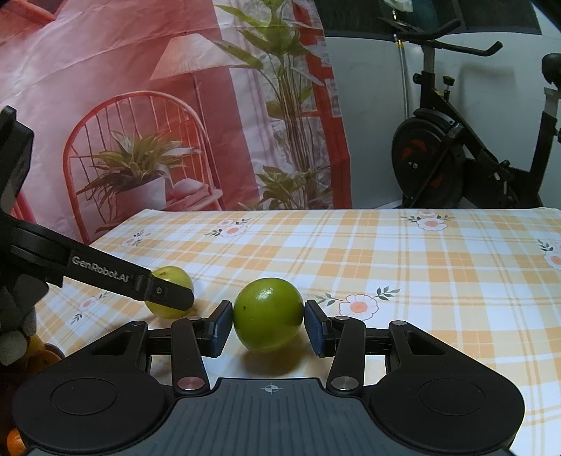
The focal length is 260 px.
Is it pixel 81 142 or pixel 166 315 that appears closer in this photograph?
pixel 166 315

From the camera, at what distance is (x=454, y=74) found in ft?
2.733

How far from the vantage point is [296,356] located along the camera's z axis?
165 millimetres

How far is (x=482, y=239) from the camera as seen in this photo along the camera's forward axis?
0.707ft

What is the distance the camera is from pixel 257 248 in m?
0.311

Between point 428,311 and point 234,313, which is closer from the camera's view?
point 234,313

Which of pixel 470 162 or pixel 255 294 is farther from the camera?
pixel 470 162

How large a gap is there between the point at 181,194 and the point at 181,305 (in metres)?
0.553

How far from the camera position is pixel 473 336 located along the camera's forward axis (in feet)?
0.428

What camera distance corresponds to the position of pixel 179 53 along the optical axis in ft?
1.728

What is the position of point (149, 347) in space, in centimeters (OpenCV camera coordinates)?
(-4.4, 3.7, 8.4)

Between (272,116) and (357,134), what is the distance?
70.9 centimetres

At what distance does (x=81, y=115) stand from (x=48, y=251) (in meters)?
0.612

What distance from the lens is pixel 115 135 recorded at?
53.5cm

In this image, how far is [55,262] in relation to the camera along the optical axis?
98mm

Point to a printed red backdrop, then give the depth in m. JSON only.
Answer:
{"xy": [141, 106], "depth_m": 0.539}

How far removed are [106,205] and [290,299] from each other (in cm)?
64.2

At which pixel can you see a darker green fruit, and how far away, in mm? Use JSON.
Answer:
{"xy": [268, 313], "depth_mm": 130}

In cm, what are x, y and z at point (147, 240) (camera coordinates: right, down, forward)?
(-20.8, -0.9, 41.6)
